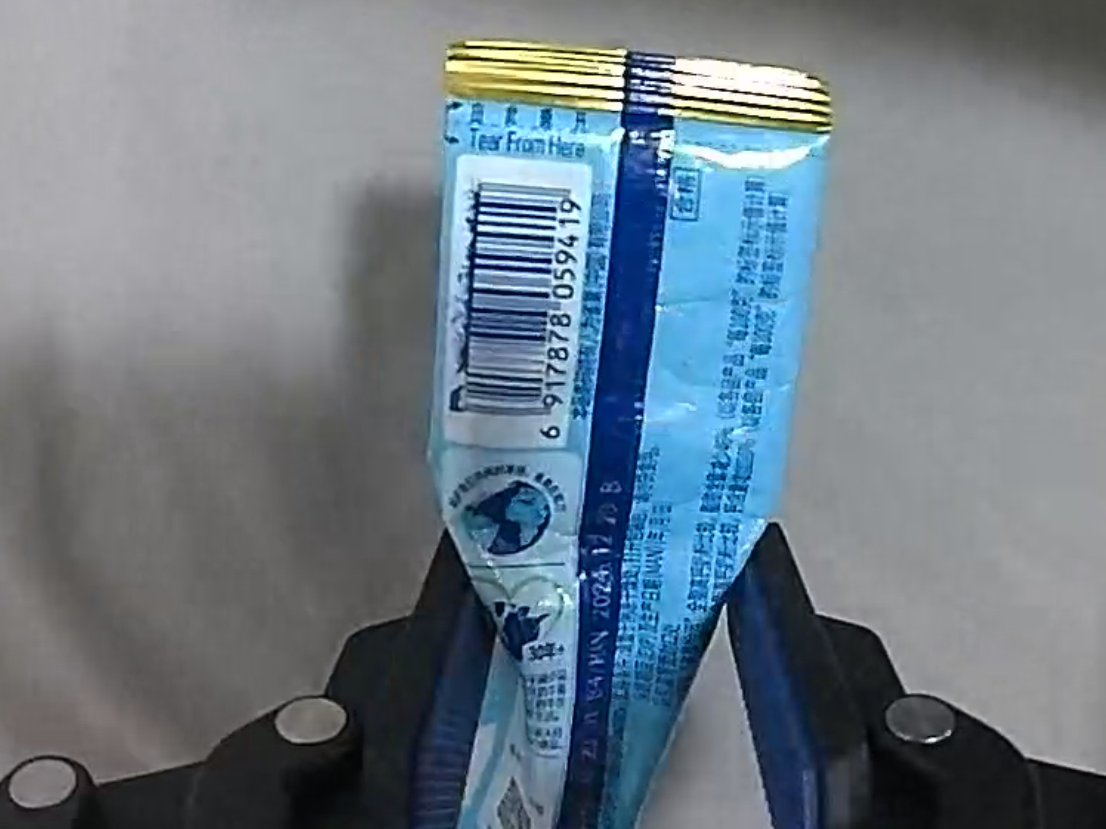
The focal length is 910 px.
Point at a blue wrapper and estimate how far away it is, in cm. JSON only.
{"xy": [627, 203], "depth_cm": 8.4}
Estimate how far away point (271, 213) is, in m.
0.118
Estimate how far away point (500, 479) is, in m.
0.088
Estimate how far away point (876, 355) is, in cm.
12.6
